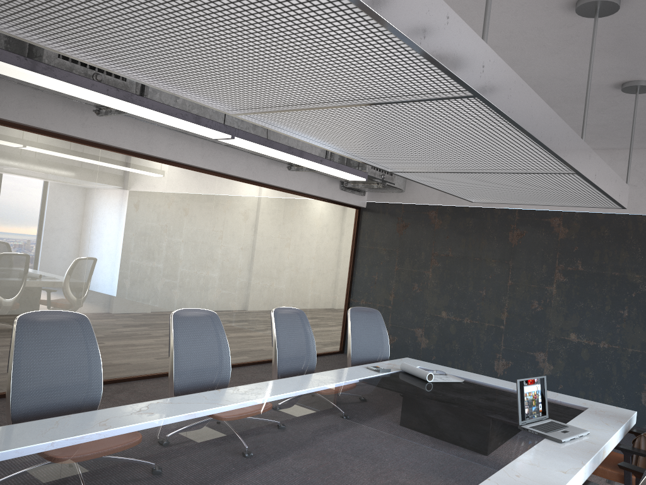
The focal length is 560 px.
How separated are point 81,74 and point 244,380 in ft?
13.3

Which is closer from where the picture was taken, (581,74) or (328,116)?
(328,116)

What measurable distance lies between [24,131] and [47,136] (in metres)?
0.21

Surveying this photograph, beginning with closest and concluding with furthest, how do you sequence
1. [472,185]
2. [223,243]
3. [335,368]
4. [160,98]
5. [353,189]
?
[472,185], [160,98], [223,243], [335,368], [353,189]

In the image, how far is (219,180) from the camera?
22.5 feet

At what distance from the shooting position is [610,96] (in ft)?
16.8

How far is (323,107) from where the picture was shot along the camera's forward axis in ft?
8.33

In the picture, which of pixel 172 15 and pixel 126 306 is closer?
pixel 172 15

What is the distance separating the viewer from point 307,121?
9.69 ft

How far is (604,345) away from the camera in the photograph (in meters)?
6.97

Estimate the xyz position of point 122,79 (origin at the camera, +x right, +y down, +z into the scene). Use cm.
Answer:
(-149, -121, 416)

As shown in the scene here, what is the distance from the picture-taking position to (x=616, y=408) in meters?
4.11

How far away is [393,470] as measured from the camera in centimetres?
240

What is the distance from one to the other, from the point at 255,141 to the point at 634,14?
9.31ft

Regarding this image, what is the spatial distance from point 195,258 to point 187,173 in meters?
1.01

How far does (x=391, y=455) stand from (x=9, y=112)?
4247 mm

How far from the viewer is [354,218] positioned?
926 cm

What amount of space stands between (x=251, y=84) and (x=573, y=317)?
620 centimetres

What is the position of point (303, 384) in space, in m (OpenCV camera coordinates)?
(-0.13, 0.94, 3.70)

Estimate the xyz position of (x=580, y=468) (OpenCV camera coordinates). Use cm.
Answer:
(124, 109, 269)

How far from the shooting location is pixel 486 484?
2.36m

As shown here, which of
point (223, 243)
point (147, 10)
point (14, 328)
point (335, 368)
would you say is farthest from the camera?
point (335, 368)

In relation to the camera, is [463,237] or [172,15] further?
[463,237]
